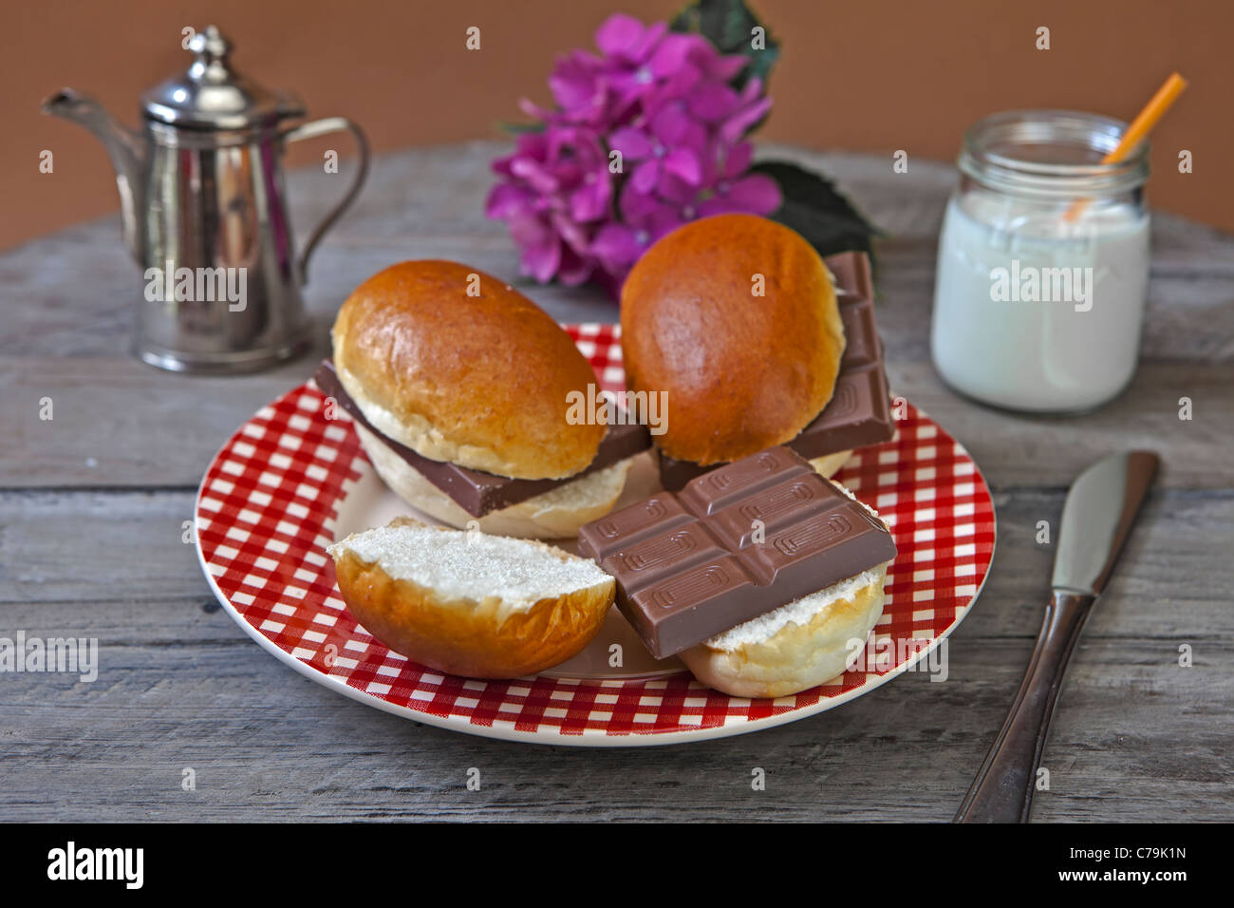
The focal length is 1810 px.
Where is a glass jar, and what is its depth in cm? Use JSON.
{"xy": [1041, 263], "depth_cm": 54.2}
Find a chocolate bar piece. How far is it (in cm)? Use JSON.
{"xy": [476, 481], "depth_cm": 47.2}
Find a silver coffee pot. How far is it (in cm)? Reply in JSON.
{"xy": [211, 212], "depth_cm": 56.4}
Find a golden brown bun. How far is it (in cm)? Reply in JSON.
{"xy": [469, 616], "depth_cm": 40.5}
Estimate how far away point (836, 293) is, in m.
0.520
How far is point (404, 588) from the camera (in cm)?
40.9
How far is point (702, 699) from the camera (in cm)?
42.0
